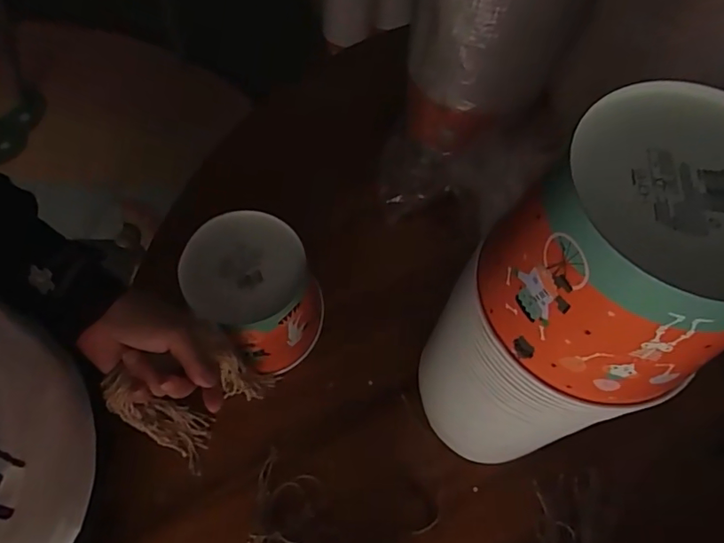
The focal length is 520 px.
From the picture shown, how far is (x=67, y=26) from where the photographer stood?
5.434ft

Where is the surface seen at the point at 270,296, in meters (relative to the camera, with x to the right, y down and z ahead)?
(-0.093, 0.026, 0.530)

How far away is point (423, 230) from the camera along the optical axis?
0.713 m

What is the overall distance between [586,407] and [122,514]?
0.479m

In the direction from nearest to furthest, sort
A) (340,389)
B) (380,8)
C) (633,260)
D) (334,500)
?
(633,260)
(334,500)
(340,389)
(380,8)

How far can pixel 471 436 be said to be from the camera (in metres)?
0.580

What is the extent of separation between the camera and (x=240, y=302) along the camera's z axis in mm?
522

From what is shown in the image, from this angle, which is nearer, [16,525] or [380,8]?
[16,525]

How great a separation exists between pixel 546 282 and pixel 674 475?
0.427 metres

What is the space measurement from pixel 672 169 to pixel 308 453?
46.5 centimetres

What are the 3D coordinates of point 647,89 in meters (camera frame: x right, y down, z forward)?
(0.152, -0.097, 0.278)

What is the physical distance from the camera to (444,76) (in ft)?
1.802

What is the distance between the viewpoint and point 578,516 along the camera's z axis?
22.38 inches

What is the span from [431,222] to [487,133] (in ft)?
0.447

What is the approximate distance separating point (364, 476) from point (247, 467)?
0.426 feet

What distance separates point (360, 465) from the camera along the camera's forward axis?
582 mm

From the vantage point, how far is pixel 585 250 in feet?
0.824

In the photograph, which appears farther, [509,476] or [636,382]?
[509,476]

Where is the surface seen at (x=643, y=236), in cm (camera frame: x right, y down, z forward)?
(13.1, -1.6, 24.2)

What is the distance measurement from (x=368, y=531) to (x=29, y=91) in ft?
5.442

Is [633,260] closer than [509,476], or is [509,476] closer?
[633,260]

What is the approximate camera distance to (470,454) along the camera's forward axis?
58.7cm

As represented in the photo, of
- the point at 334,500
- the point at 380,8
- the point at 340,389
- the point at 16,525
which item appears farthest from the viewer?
the point at 380,8
